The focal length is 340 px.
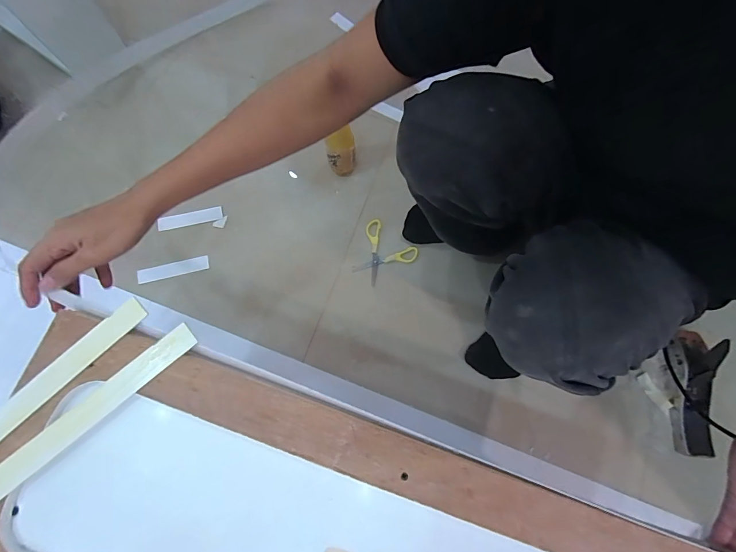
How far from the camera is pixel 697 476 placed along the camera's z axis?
57.6 centimetres

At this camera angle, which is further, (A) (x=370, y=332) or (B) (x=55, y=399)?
(A) (x=370, y=332)

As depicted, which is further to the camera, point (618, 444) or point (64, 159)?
point (64, 159)

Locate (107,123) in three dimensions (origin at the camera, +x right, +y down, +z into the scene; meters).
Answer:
(-0.534, -0.314, 0.707)

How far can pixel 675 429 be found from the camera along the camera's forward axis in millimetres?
590

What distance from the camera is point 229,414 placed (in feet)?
1.040

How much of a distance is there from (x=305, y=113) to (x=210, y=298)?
42.1 cm

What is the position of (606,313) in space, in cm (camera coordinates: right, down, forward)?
(15.6, 2.5, 22.5)

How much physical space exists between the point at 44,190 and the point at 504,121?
0.822 m

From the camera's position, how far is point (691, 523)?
1.860ft

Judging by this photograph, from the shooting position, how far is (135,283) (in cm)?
63.2

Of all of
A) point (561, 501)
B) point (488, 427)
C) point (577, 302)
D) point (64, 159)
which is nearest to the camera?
point (577, 302)

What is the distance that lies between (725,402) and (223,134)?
3.082ft

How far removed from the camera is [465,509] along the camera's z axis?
0.999 ft

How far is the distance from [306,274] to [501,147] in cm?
45.3

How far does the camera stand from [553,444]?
58.0 cm

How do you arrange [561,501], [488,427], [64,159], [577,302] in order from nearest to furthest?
[577,302] → [561,501] → [488,427] → [64,159]

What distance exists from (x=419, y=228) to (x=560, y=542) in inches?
19.03

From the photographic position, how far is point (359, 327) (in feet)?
2.052

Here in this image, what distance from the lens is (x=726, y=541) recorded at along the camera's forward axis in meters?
0.320

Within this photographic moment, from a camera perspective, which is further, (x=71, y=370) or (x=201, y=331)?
(x=201, y=331)

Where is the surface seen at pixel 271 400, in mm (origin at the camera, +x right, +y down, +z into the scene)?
(-89, 116, 320)

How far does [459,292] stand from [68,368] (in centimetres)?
55.1
